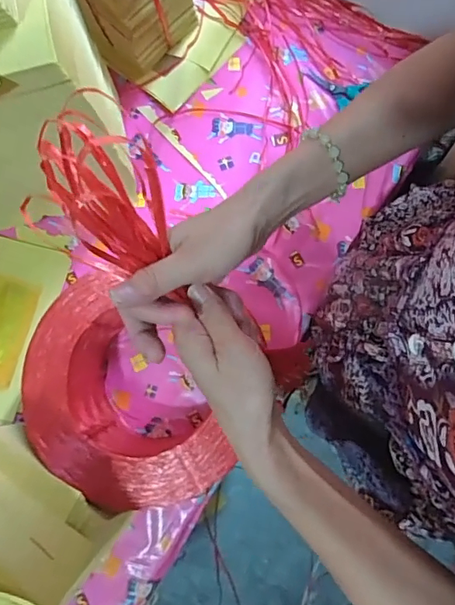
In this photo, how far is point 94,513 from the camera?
20.32 inches

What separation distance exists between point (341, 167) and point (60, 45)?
0.912 ft

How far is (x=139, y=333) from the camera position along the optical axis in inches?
13.68

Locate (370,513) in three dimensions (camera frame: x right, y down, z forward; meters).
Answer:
(0.097, 0.138, 0.333)

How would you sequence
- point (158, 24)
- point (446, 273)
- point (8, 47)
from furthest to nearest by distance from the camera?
1. point (158, 24)
2. point (8, 47)
3. point (446, 273)

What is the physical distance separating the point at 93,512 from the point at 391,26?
2.367 feet

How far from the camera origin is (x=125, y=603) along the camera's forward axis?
2.059ft

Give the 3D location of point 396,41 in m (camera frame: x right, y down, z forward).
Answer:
(0.248, -0.384, 0.649)

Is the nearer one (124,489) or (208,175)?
(124,489)

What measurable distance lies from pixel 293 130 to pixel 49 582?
0.58 meters

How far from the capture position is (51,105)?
45.3cm

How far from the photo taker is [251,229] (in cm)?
32.7

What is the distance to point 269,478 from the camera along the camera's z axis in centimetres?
32.1

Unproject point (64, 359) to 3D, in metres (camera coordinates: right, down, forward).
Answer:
(-0.180, 0.059, 0.563)

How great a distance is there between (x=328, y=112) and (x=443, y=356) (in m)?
0.48

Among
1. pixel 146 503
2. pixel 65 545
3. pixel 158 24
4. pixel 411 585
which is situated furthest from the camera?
pixel 158 24

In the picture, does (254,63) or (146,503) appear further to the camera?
(254,63)

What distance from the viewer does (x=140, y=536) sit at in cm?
64.1

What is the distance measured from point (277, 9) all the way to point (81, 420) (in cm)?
62.3

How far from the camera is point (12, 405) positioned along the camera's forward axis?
0.67m

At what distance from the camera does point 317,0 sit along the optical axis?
0.67 metres

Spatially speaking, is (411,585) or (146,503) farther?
(146,503)

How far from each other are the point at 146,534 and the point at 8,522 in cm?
22.9
